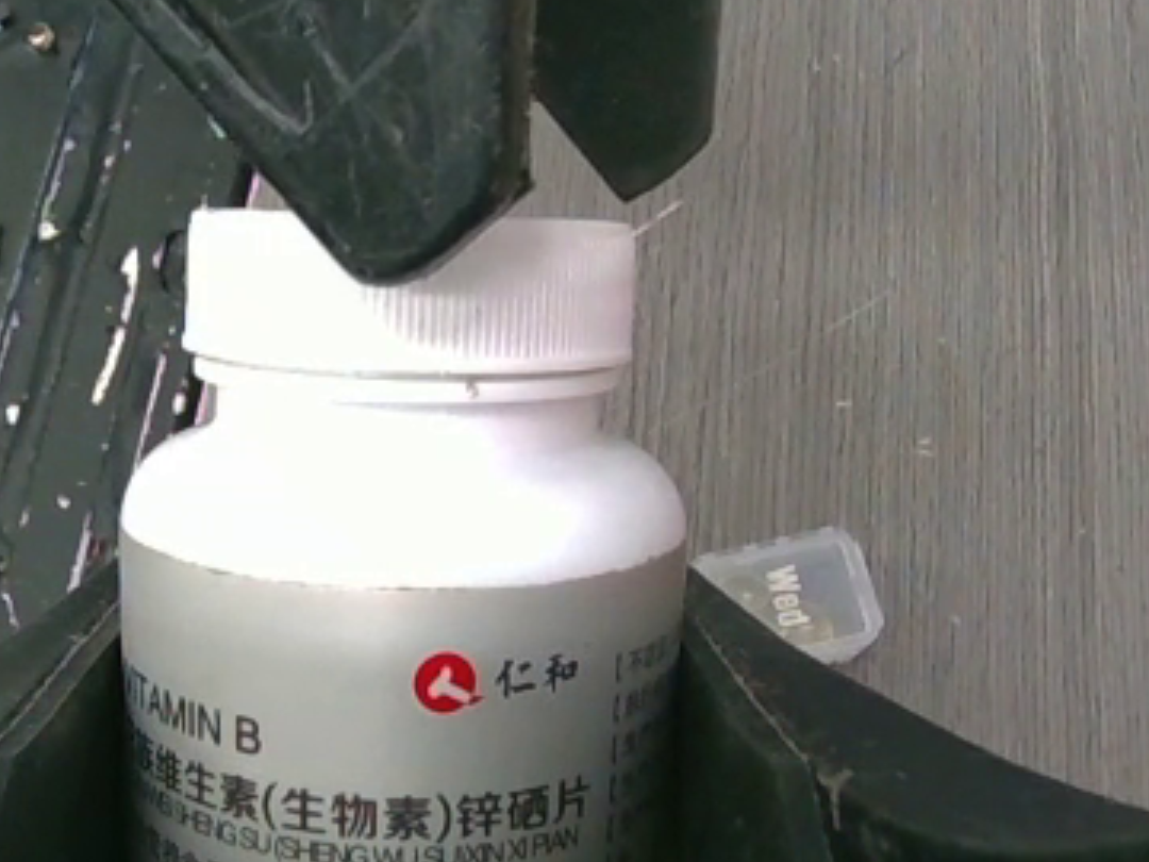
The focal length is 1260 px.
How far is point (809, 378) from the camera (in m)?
0.33
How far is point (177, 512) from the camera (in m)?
0.10
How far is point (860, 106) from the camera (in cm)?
35.5
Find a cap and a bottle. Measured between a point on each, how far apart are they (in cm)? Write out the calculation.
Cap: pixel (534, 298), depth: about 9.4 cm
Bottle: pixel (406, 576), depth: about 8.9 cm
Difference across the image: about 2.2 cm
Depth difference = 9.4 - 8.9 = 0.5 cm
Straight-line distance = sqrt(difference across the image^2 + depth difference^2) = sqrt(2.2^2 + 0.5^2) = 2.3 cm
